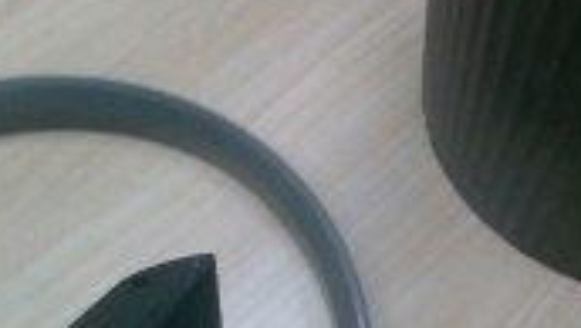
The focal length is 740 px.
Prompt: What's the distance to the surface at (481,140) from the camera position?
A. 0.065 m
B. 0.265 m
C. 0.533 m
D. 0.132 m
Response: B.

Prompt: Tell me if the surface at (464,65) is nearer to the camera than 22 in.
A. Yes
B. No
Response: A.

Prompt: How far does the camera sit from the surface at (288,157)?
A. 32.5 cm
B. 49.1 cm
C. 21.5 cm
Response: A.

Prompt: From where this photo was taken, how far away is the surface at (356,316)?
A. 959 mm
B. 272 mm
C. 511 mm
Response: B.

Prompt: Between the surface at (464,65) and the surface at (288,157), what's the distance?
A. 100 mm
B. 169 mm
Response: A.

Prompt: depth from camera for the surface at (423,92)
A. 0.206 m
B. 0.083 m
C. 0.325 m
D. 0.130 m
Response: C.

